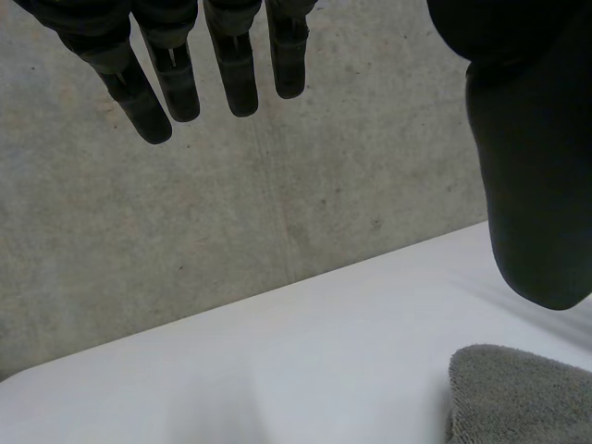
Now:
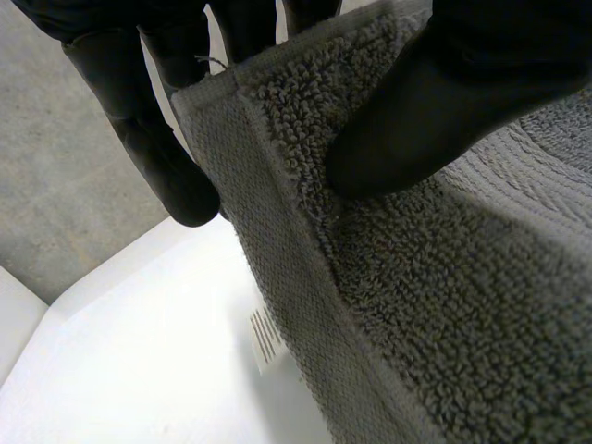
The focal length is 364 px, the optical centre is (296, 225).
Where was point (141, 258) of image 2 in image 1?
[90, 379]
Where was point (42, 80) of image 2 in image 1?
[76, 209]
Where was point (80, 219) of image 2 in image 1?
[55, 318]
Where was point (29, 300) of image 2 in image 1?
out of view
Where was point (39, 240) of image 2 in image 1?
[11, 326]
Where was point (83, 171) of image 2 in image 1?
[76, 281]
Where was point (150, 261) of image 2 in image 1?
[96, 390]
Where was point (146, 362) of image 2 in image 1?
out of view
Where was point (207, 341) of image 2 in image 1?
out of view
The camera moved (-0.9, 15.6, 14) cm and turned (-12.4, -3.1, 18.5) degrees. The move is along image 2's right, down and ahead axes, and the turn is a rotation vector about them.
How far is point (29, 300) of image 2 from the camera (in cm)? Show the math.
Match in image 1: out of view, so can't triangulate
Estimated depth ≈ 52.7 cm
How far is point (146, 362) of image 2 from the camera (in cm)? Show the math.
Match in image 1: out of view, so can't triangulate
Estimated depth ≈ 26.5 cm
